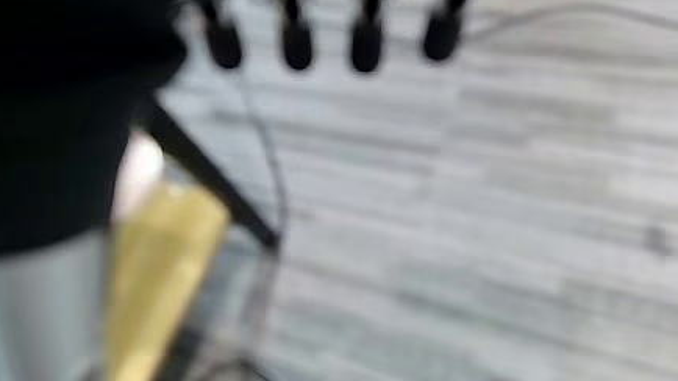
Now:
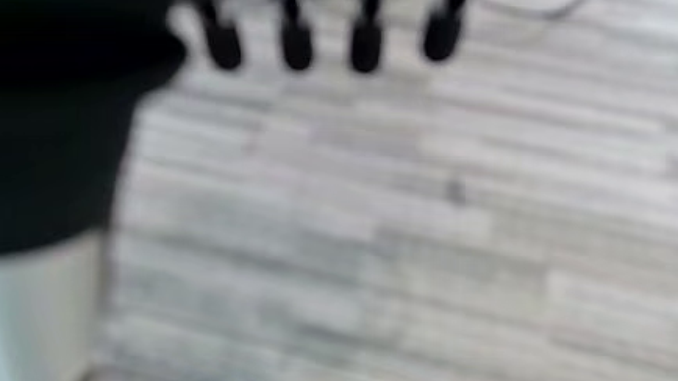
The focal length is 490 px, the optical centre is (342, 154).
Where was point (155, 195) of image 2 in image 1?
[336, 239]
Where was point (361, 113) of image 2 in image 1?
[537, 152]
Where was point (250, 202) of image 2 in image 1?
[427, 246]
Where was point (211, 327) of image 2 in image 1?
[399, 370]
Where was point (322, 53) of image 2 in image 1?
[490, 91]
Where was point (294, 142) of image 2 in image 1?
[467, 185]
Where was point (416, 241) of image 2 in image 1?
[611, 294]
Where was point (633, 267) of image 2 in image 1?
out of view
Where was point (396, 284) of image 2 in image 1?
[590, 342]
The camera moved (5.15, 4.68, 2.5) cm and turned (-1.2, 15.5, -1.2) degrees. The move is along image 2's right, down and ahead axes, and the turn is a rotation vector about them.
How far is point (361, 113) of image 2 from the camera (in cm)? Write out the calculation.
Match in image 1: (537, 152)
Lens distortion: small
Corrected for the turn = (537, 152) rotated by (1.2, -15.5, 1.2) degrees = (395, 145)
Disparity in x = 395 - 361 = 34 px
Pixels from centre = 395 - 342 = 53 px
Depth = (focal length * move right - pixels from centre * move ahead) / disparity = (490 * 5.15 - 53 * 2.5) / 34 = (2523.5 - 132.5) / 34 = 2391 / 34 = 70.3 cm
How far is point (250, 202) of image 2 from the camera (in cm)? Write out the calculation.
Match in image 1: (427, 246)
Lens distortion: small
Corrected for the turn = (427, 246) rotated by (1.2, -15.5, 1.2) degrees = (292, 235)
Disparity in x = 292 - 250 = 42 px
Pixels from centre = 292 - 342 = -50 px
Depth = (focal length * move right - pixels from centre * move ahead) / disparity = (490 * 5.15 - (-50) * 2.5) / 42 = (2523.5 - (-125)) / 42 = 2648.5 / 42 = 63.1 cm
